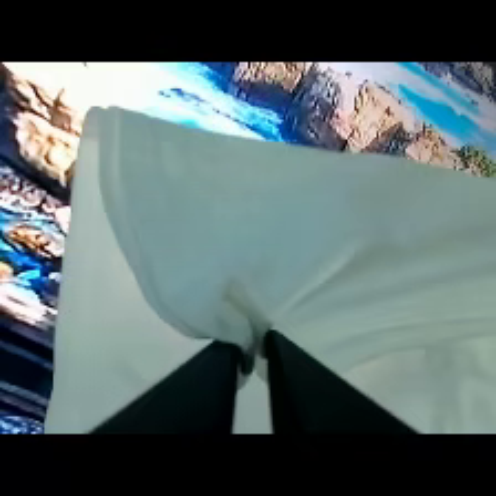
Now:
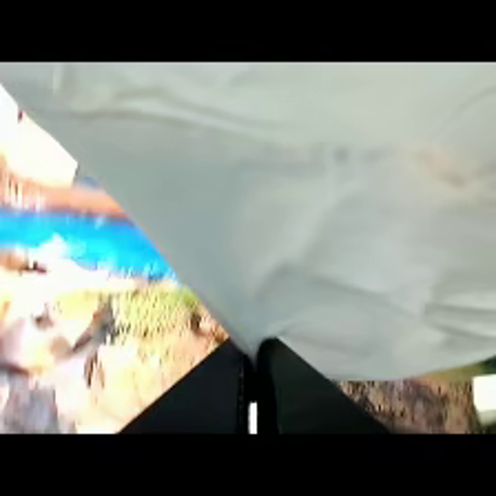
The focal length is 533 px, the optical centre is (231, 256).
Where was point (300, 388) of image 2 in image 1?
on the gripper
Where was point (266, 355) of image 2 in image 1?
on the gripper
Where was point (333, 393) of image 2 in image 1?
on the gripper
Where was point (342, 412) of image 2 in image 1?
on the gripper
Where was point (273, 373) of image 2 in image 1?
on the gripper
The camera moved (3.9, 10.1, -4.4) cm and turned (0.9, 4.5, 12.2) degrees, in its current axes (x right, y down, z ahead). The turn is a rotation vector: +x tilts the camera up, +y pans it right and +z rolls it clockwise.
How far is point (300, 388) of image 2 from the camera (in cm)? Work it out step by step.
In image 1: it moves with the camera, so can't triangulate
Estimated depth ≈ 12.4 cm
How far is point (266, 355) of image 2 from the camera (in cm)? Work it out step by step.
In image 1: it moves with the camera, so can't triangulate
Estimated depth ≈ 14.5 cm
